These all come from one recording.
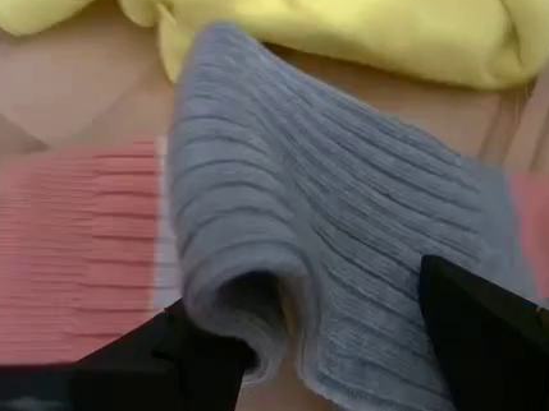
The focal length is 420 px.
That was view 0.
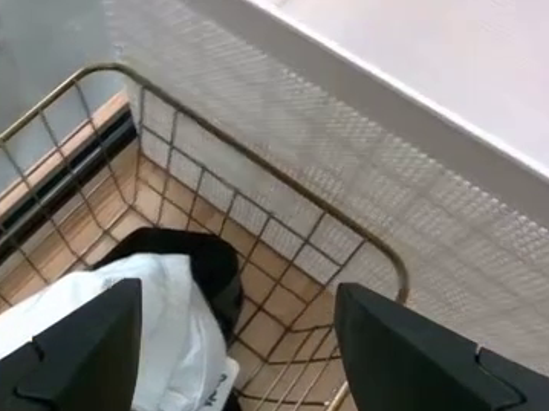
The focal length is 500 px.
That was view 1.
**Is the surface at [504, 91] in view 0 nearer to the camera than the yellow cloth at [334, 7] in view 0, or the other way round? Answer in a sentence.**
Between the yellow cloth at [334, 7] in view 0 and the surface at [504, 91] in view 0, the one more in the foreground is the yellow cloth at [334, 7] in view 0.

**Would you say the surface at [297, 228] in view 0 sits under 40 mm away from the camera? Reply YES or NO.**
NO

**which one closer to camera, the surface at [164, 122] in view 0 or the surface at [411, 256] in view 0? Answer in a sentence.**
Of the surface at [164, 122] in view 0 and the surface at [411, 256] in view 0, the camera is closer to the surface at [411, 256] in view 0.

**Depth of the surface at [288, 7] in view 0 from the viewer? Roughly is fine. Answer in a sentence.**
The surface at [288, 7] in view 0 has a depth from the camera of 142 mm.

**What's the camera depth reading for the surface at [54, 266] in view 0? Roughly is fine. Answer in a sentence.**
The surface at [54, 266] in view 0 lies at roughly 130 mm from the camera.

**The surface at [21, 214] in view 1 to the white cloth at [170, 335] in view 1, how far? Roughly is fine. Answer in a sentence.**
The Euclidean distance from the surface at [21, 214] in view 1 to the white cloth at [170, 335] in view 1 measures 159 mm.

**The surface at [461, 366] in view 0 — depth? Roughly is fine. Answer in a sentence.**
The distance between the lens and the surface at [461, 366] in view 0 is 81 mm.

